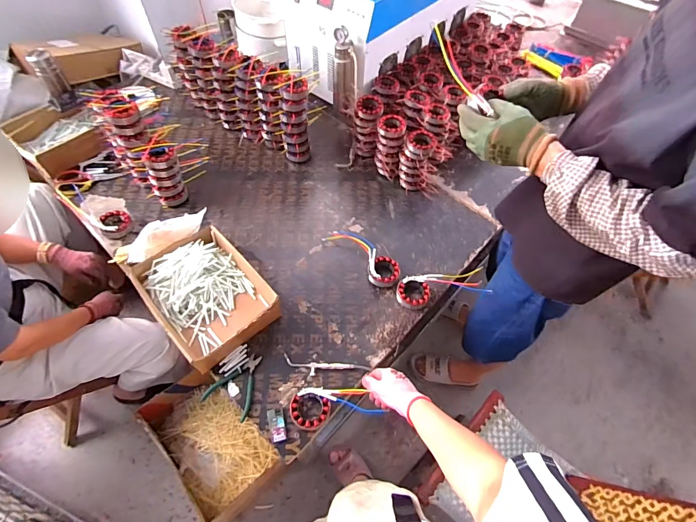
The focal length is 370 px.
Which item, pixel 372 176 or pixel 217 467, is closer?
pixel 217 467

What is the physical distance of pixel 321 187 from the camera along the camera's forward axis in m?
1.21

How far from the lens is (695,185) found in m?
0.43

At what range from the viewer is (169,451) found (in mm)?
1090

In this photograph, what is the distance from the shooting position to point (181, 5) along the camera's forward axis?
149.1 cm

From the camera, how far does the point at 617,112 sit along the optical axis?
54.7 centimetres

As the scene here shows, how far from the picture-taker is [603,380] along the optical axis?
141.8 centimetres

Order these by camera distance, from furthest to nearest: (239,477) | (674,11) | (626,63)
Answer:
(239,477) → (626,63) → (674,11)

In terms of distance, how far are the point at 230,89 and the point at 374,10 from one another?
1.680ft

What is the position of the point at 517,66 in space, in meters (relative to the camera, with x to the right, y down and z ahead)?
(0.617, -0.707, 1.330)

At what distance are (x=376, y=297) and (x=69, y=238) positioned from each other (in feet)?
3.23

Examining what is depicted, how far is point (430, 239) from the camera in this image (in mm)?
1120

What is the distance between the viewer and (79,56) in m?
1.26

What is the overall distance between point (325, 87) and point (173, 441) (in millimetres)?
1273

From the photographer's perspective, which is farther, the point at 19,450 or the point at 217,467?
the point at 19,450

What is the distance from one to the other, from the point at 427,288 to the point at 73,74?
141.0cm

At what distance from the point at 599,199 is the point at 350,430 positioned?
1104 millimetres

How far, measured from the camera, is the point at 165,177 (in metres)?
1.07

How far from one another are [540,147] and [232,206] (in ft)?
2.92

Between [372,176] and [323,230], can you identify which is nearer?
[323,230]

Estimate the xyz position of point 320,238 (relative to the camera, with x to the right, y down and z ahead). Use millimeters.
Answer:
(-83, -66, 1093)

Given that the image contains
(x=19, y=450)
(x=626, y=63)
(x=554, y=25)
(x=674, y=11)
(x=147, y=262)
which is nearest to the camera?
(x=674, y=11)

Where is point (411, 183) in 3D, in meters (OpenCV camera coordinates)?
(0.207, -0.253, 1.195)
